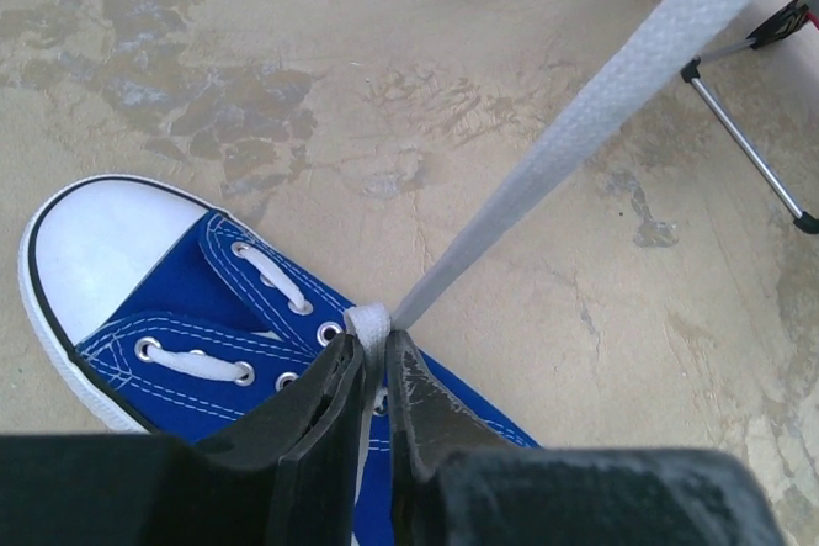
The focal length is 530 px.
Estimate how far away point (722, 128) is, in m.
0.388
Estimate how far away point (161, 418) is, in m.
0.187
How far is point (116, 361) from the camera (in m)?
0.187
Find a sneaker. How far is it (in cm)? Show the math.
Location: (180, 280)
Edge pixels: (90, 408), (229, 215)
Size in pixels = √((229 - 90)² + (408 - 215)²) = 238 px
Actual size ≈ 8.7 cm
Depth = focal length · actual size / size in pixels = 530 · 8.7 / 238 = 19.4 cm
